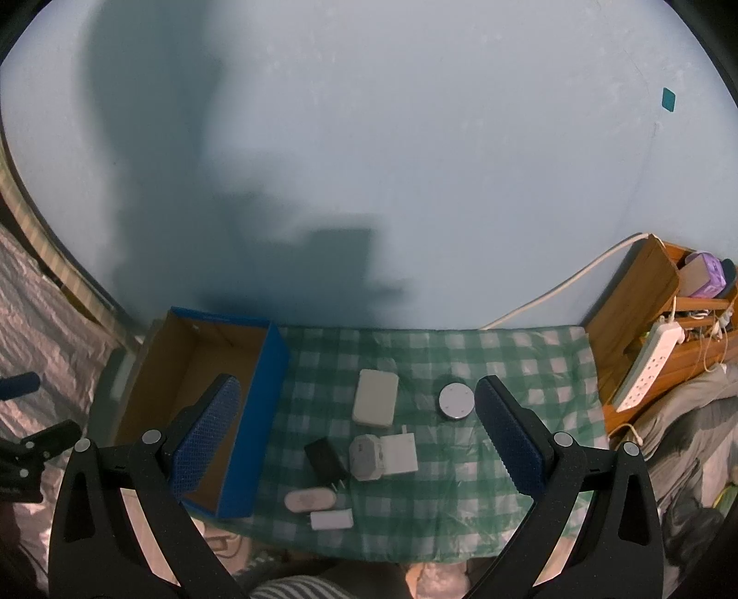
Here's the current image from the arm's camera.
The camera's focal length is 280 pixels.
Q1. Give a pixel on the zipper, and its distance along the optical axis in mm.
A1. No zipper in view

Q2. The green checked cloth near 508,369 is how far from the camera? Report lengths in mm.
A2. 439

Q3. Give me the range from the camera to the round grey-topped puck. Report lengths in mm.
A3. 395

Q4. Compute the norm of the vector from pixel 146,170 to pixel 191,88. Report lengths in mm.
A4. 144

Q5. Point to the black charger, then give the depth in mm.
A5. 325,461, 346 millimetres

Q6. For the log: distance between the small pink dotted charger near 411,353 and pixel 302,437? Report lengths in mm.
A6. Can't see any small pink dotted charger

